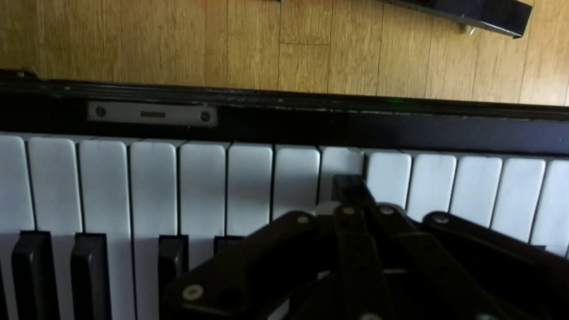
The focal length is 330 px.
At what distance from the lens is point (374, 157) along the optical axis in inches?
6.45

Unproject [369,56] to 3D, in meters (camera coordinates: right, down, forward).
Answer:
(0.221, -0.280, 0.874)

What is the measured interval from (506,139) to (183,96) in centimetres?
18.3

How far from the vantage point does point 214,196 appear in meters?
0.164

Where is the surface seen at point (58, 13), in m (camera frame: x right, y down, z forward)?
(-0.571, -0.371, 0.818)

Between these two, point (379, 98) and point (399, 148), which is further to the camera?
point (379, 98)

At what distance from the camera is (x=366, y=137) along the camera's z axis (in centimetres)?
17.9

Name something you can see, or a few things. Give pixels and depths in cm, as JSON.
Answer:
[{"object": "black keys", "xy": [38, 270], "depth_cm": 15.9}, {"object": "pale plate", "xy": [152, 114], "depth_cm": 17.3}]

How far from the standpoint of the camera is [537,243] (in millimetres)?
178

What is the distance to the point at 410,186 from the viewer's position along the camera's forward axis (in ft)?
0.552

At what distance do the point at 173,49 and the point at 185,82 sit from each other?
8.9cm

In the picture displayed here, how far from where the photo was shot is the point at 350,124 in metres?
0.178

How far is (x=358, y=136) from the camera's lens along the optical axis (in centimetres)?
17.8

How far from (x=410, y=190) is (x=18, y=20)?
1.046 m

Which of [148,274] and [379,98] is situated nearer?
[148,274]

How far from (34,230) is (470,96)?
1004 mm

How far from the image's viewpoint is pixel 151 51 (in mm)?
842

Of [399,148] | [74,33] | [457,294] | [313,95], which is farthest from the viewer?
[74,33]
